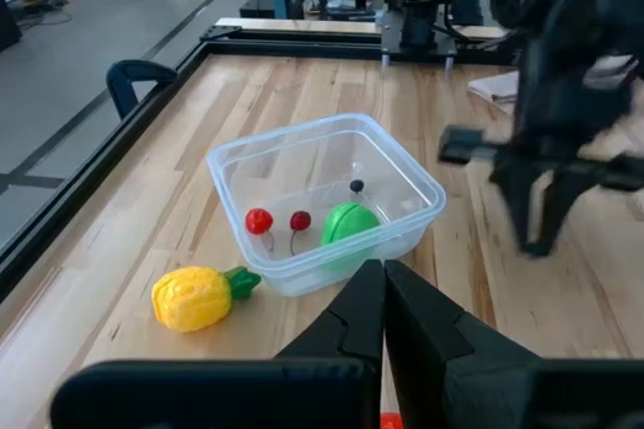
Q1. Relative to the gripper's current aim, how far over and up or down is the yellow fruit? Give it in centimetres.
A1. left by 12.7 cm and down by 10.0 cm

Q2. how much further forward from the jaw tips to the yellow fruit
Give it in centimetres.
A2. 15.4 cm

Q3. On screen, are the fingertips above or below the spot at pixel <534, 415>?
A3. above

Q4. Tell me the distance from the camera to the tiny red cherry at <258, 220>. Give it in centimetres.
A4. 36.7 cm

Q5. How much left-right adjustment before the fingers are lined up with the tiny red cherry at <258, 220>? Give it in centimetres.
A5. left by 9.8 cm

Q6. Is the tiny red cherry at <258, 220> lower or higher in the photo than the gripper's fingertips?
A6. higher

